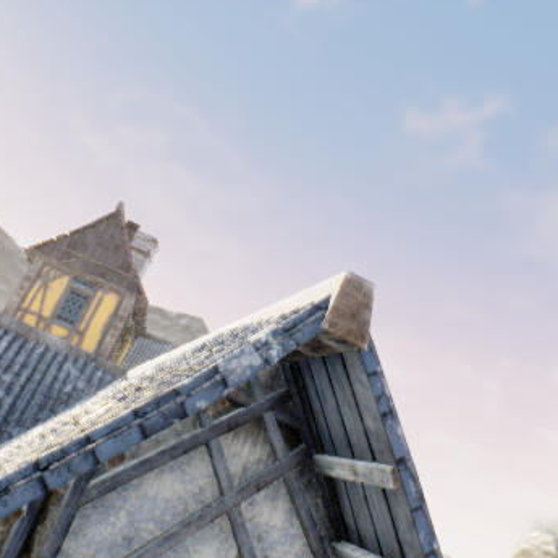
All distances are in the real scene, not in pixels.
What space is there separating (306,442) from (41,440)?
4.95ft

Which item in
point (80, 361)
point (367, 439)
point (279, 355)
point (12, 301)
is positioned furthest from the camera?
point (12, 301)

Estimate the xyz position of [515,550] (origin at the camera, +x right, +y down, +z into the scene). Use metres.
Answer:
(17.42, 19.95, 45.28)

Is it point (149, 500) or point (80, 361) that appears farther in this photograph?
point (80, 361)

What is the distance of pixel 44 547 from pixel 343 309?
5.95 ft

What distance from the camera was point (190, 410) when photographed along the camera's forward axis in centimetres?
218

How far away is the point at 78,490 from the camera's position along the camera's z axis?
2686 mm

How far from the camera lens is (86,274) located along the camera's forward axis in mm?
19091

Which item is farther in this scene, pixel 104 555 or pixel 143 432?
pixel 104 555

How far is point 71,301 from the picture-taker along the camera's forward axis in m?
18.6

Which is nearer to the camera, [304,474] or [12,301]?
[304,474]

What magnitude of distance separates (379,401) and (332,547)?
3.66 ft

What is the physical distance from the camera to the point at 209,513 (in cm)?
293

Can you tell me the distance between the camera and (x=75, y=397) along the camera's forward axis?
858 centimetres

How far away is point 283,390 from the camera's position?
128 inches

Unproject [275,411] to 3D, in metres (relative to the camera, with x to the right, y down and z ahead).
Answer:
(-0.04, 0.75, 3.21)

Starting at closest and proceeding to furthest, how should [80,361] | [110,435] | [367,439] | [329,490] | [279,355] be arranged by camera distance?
[110,435], [279,355], [367,439], [329,490], [80,361]

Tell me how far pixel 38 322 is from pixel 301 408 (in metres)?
17.3

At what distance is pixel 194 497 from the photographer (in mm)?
2950

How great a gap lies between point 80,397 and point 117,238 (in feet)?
40.0

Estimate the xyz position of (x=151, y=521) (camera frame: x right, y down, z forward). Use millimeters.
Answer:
(-679, 1219, 2837)

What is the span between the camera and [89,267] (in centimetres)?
1923

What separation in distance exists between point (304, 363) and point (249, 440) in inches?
21.3
